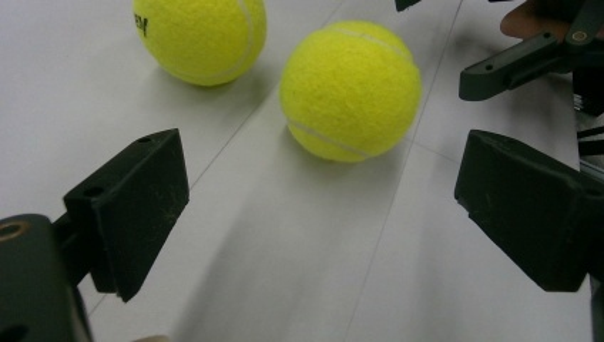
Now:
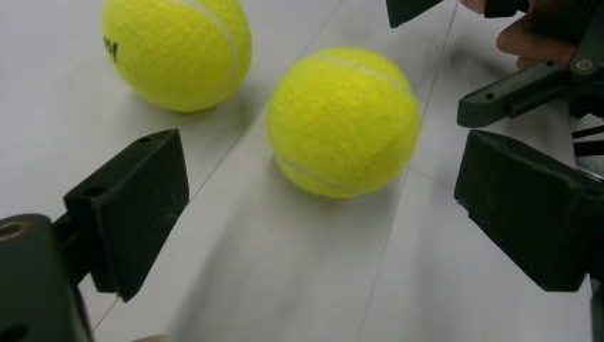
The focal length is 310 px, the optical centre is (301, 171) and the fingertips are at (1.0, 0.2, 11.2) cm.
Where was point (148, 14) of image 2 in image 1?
out of view
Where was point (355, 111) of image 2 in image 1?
[360, 75]
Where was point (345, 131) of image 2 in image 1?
[351, 92]
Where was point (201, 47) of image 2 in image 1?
[222, 21]
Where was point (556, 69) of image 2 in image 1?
[553, 40]
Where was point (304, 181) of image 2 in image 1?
[313, 144]
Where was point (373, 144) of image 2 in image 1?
[377, 105]
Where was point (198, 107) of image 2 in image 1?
[217, 81]
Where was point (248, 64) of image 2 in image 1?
[263, 41]
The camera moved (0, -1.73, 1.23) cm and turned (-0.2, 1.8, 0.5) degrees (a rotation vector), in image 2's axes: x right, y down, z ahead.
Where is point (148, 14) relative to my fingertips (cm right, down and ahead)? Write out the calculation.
Match in image 1: out of view, so can't triangulate
Depth ≈ 11.9 cm
Right of the camera = (x - centre x) × depth / focal length = (148 - 301) × 11.9 / 310 = -5.9 cm
Down from the camera = (y - centre y) × depth / focal length = (14 - 171) × 11.9 / 310 = -6.0 cm
From the fingertips = (right, down, depth) - fingertips = (-5.9, -6.0, 11.9) - (1.0, 0.2, 11.2) = (-6.9, -6.2, 0.7) cm
Would closing now pinch that exact spot? no
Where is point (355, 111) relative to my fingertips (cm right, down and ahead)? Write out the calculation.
Match in image 1: (360, 75)
Lens distortion: small
Corrected for the turn = (360, 75) rotated by (0.2, -1.8, -0.5) degrees = (349, 74)
Disparity in y = 74 - 111 = -37 px
Pixels from centre = 74 - 171 = -97 px
Depth = (focal length × move down - pixels from centre × move ahead) / disparity = (310 × (-1.73) - (-97) × 1.23) / (-37) = (-536.3 - (-119.31)) / (-37) = -416.99 / (-37) = 11.3 cm
Right of the camera = (x - centre x) × depth / focal length = (355 - 301) × 11.3 / 310 = 2.0 cm
Down from the camera = (y - centre y) × depth / focal length = (111 - 171) × 11.3 / 310 = -2.2 cm
From the fingertips = (right, down, depth) - fingertips = (2.0, -2.2, 11.3) - (1.0, 0.2, 11.2) = (1.0, -2.4, 0.1) cm
Would closing now pinch that exact spot? no
